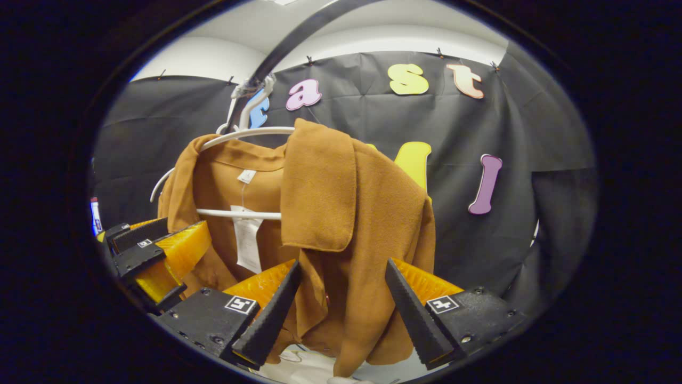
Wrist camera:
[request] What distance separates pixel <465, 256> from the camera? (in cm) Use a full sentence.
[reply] The distance from the camera to pixel <465, 256> comes out to 56.4 cm.
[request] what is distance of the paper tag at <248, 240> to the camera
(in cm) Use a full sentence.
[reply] The range from the camera to the paper tag at <248, 240> is 17.7 cm.
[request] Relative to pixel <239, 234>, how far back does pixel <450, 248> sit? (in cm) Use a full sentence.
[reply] Depth-wise, pixel <450, 248> exceeds pixel <239, 234> by 40.7 cm.
